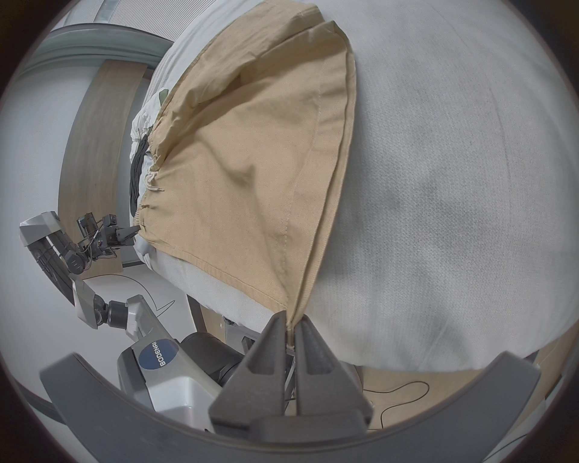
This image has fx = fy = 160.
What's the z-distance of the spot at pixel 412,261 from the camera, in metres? 0.085
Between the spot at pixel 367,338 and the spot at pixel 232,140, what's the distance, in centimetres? 23.0
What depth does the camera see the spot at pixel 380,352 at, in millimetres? 106
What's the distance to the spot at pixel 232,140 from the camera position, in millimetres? 145
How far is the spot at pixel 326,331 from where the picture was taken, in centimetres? 12.9
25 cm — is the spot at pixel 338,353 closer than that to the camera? yes
